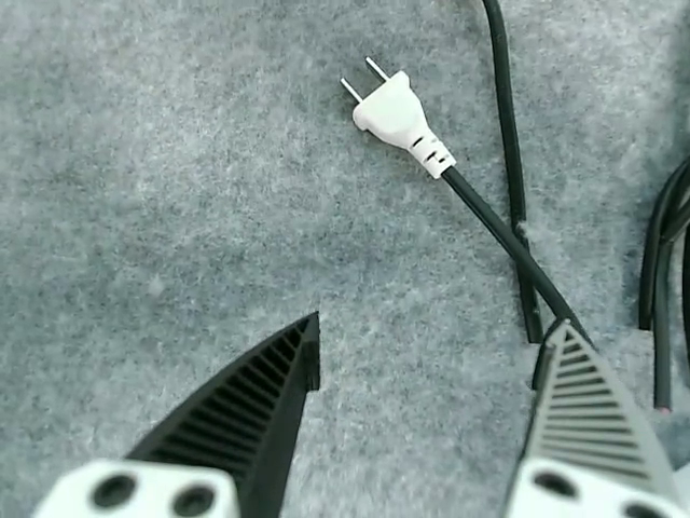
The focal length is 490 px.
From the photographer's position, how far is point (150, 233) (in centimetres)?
18.2

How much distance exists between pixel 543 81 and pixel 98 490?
188 millimetres

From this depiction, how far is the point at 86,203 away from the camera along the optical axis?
18.5 cm

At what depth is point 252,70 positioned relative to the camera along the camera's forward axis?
190 millimetres

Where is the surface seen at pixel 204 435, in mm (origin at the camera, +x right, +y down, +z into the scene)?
(-25, 32, 88)

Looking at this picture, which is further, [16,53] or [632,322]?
[16,53]

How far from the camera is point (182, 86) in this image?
19.0 cm

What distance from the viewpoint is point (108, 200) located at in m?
0.18

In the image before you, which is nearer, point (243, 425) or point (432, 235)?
point (243, 425)

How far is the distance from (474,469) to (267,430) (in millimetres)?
104

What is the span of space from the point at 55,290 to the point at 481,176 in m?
0.16

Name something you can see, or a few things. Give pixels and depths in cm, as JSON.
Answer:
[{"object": "white two-prong plug", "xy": [397, 113], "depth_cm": 17.3}]

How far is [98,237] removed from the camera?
0.18 metres

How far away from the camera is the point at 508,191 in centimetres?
17.9

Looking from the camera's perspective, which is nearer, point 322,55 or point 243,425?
point 243,425

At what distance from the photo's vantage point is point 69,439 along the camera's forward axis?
17.4 cm

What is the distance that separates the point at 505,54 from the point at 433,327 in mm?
103

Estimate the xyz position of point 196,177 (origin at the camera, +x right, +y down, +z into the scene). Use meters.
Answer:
(-0.056, -0.031, 0.185)
